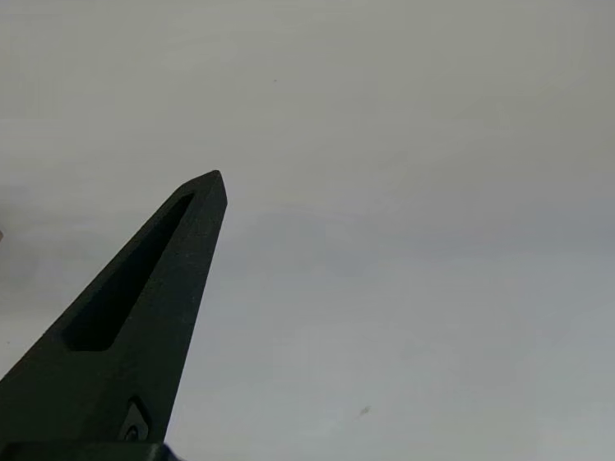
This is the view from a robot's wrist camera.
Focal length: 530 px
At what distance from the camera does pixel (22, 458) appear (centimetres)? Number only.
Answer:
6.7
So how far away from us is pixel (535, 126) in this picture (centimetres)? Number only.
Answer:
47.3
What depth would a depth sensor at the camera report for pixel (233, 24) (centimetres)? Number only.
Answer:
63.5
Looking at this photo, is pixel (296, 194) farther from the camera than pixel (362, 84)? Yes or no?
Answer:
no
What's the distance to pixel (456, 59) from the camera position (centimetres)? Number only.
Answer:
55.3
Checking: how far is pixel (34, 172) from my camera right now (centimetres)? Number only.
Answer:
49.1
